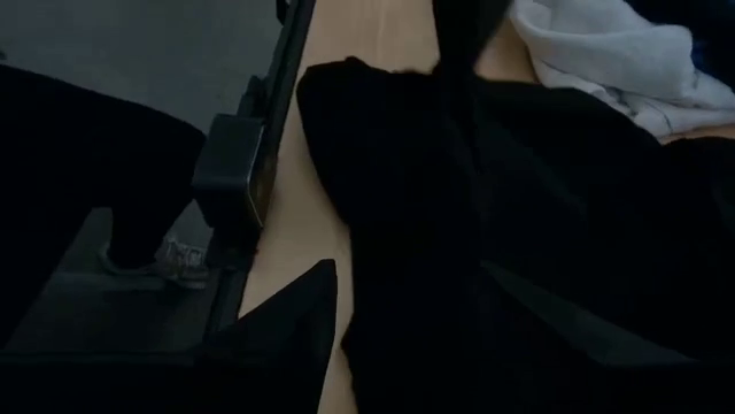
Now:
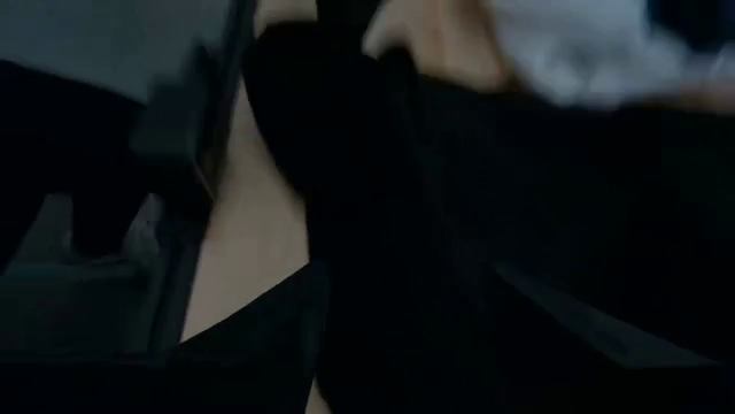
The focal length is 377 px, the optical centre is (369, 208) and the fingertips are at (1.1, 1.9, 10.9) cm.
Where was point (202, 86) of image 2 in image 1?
[259, 125]
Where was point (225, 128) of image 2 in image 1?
[275, 156]
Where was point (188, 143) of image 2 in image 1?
[244, 177]
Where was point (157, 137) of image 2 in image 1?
[217, 170]
